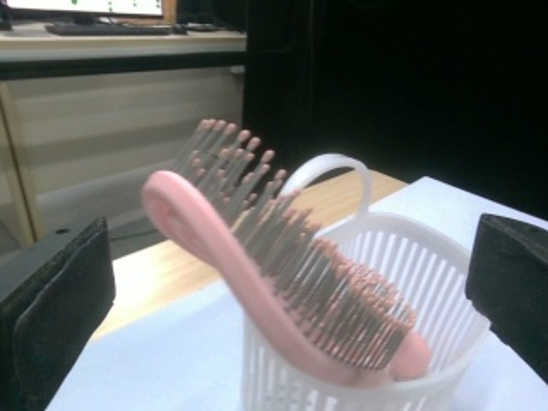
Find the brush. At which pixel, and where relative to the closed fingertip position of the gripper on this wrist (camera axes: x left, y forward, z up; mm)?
(266, 264), offset (5, -25, -7)

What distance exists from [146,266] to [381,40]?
1.21 m

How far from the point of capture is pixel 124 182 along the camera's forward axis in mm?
1590

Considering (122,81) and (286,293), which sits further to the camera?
(122,81)

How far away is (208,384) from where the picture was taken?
0.23 m

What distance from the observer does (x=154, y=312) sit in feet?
0.89

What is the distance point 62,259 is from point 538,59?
118.8cm

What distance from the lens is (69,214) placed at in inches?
57.59

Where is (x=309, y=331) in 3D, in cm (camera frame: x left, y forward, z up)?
(-0.9, 9.8, -3.3)

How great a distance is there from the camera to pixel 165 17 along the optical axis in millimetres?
1567

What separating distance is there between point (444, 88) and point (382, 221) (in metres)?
1.07

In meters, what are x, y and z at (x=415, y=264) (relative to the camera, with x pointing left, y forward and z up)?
(-0.091, 0.245, -0.038)

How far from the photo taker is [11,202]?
1.17 m

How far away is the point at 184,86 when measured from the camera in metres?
1.48

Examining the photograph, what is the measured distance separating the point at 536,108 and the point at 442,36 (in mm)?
336

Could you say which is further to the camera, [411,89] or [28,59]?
[411,89]

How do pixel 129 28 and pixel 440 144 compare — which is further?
pixel 129 28

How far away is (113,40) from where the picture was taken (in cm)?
120.0
